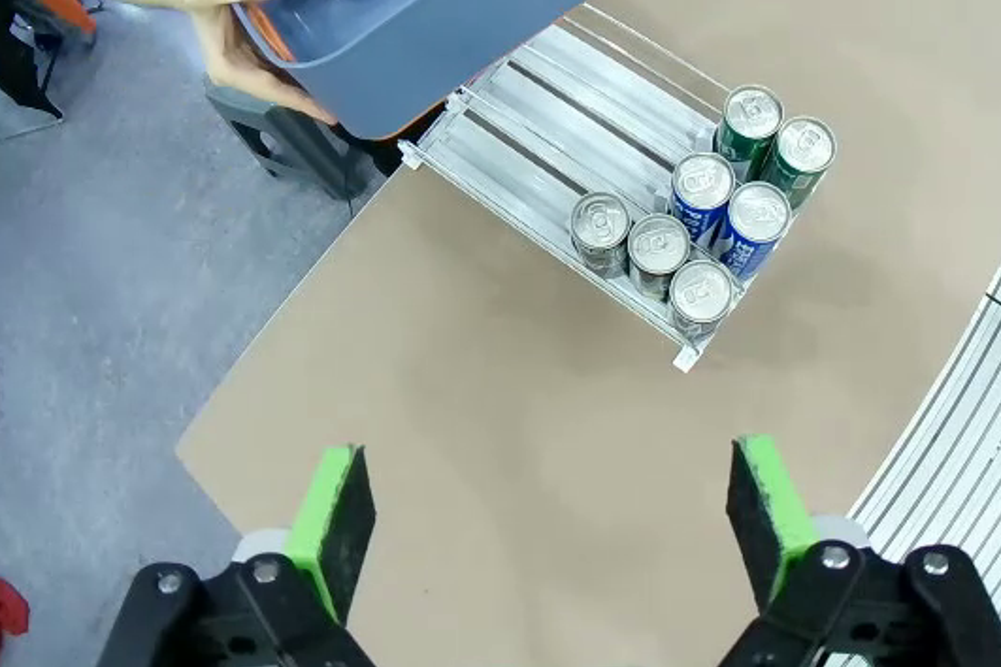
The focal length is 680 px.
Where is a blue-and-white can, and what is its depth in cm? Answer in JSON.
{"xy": [756, 219], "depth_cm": 53.1}
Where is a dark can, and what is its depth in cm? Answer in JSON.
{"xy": [805, 147], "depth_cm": 54.3}
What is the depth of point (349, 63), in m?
0.389
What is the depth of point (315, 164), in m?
1.540
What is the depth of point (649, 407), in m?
0.638
